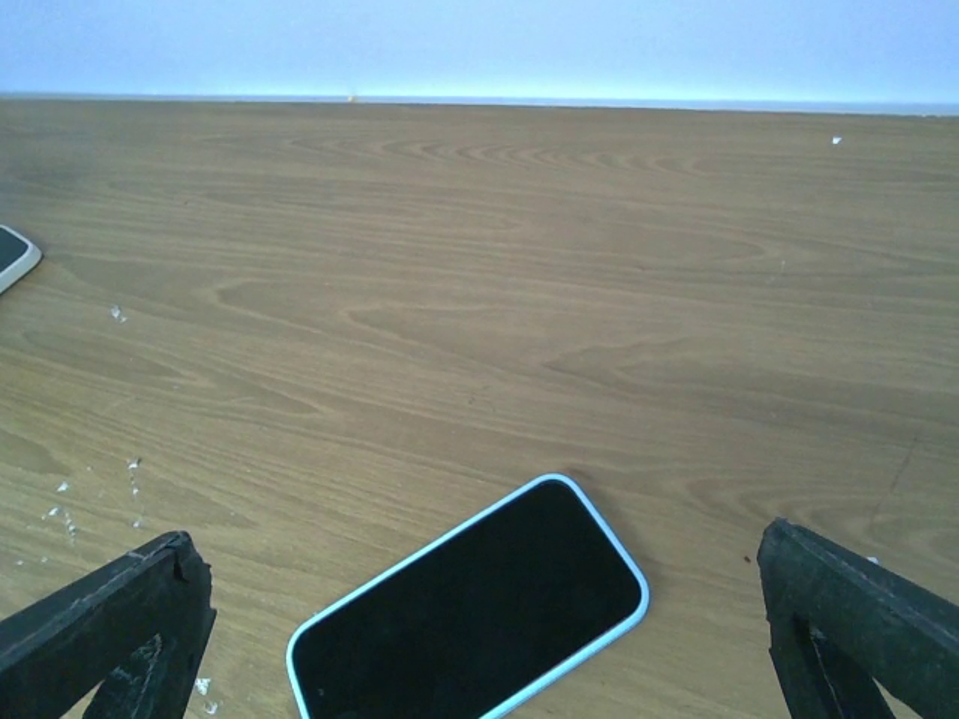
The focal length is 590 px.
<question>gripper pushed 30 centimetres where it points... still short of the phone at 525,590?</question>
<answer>No.</answer>
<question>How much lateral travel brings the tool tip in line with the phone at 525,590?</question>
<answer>Roughly 18 millimetres to the right.</answer>
